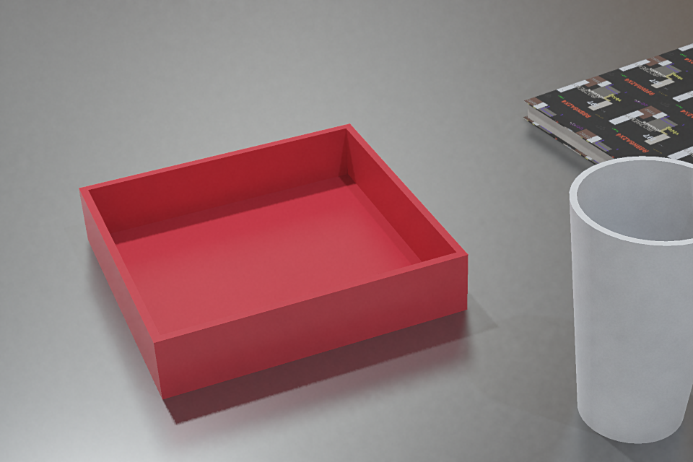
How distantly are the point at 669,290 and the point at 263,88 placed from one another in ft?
1.34

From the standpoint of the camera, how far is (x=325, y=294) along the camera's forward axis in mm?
601

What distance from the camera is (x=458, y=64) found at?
86.8 cm

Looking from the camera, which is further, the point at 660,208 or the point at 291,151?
the point at 291,151

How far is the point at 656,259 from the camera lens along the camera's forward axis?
0.49 m

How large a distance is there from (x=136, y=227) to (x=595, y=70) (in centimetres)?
33.2

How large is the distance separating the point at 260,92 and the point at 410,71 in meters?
0.10

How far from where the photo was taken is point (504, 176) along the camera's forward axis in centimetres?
74.6

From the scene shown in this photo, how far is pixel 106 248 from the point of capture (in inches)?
25.38

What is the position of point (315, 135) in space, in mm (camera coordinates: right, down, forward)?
(-17, -54, 727)

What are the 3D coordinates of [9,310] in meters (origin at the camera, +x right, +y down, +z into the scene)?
(-0.171, 0.040, 0.656)

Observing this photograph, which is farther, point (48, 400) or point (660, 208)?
point (48, 400)

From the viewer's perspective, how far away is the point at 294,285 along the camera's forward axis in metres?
0.66

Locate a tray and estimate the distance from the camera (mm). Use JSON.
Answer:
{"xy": [268, 255], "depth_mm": 683}

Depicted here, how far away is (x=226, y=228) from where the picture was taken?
27.78 inches

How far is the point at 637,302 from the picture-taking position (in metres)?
0.51

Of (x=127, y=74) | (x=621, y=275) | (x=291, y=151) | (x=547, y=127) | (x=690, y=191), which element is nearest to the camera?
(x=621, y=275)

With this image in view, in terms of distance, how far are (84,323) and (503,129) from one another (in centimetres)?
29.2
